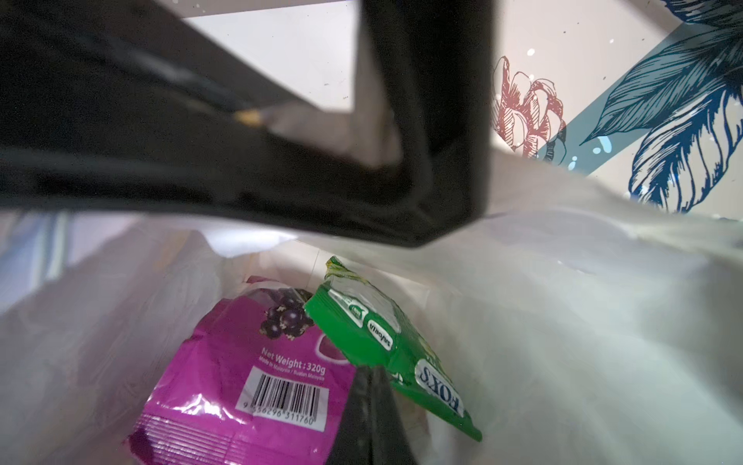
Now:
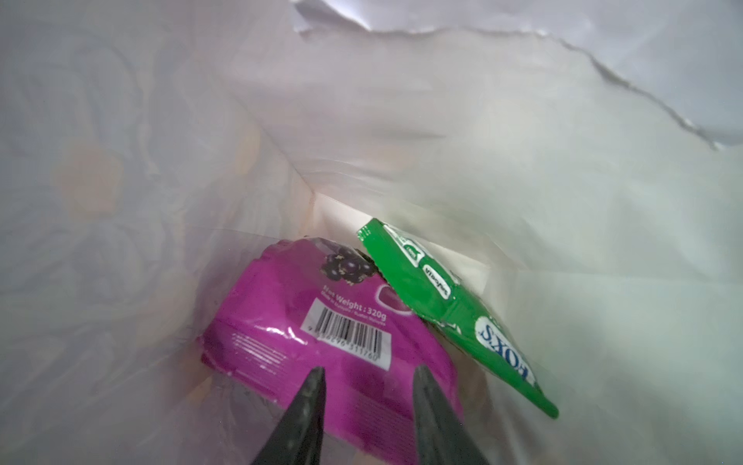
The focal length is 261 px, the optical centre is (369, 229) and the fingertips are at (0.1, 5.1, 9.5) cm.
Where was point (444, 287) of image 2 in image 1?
[386, 339]
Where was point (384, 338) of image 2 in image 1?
[321, 396]
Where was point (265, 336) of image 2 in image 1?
[198, 421]
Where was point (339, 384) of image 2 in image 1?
[274, 455]
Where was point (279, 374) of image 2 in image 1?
[214, 457]
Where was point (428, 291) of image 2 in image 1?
[371, 347]
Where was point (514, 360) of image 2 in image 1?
[447, 395]
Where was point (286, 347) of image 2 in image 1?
[221, 428]
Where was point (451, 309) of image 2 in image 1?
[394, 359]
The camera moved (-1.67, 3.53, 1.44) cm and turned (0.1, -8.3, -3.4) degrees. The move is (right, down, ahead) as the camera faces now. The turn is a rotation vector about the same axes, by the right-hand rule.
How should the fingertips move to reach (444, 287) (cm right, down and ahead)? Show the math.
In image 1: (386, 339)
Lens distortion: small, but non-square pixels can throw off triangulation
Estimated depth ≈ 15.1 cm
Right of the camera ≈ 4.3 cm
Down from the camera ≈ 3.1 cm
From the fingertips = (right, down, depth) - fingertips = (4.3, 3.1, 15.1) - (0.1, 5.1, 9.5) = (4.2, -2.0, 5.6) cm
Is that point where the fingertips would close? no
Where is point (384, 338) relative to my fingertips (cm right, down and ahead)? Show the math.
In image 1: (321, 396)
Lens distortion: small, but non-square pixels can throw off triangulation
Estimated depth ≈ 13.7 cm
Right of the camera ≈ 0.8 cm
Down from the camera ≈ 5.3 cm
From the fingertips = (right, down, depth) - fingertips = (0.8, 5.3, 13.7) - (0.1, 5.1, 9.5) = (0.7, 0.2, 4.2) cm
Is that point where the fingertips would close? no
